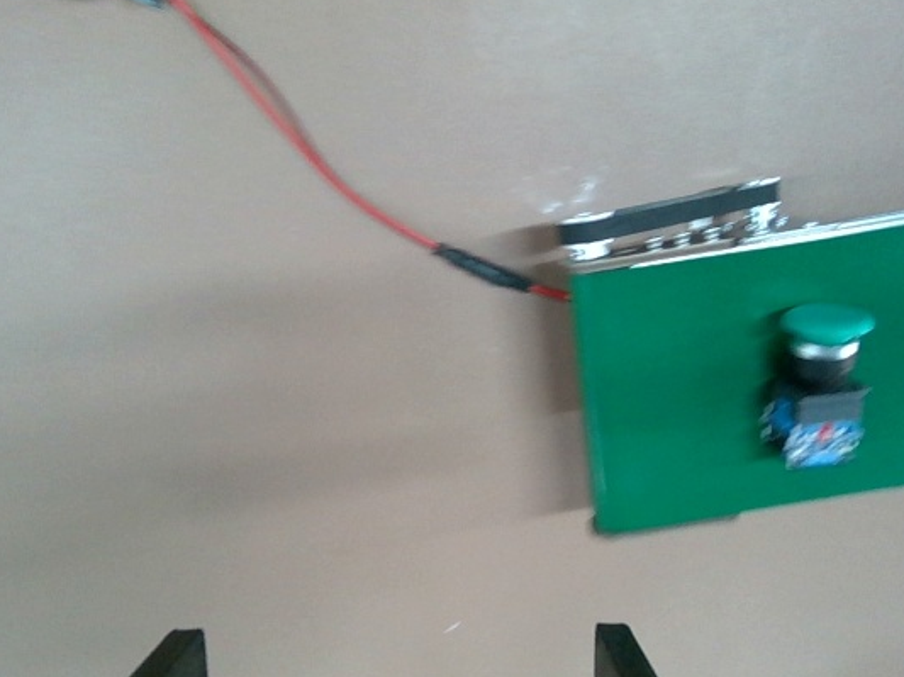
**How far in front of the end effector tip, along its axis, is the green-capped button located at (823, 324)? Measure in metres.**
0.166

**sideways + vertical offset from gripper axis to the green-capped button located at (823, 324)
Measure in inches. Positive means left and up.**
-7.7, 3.2

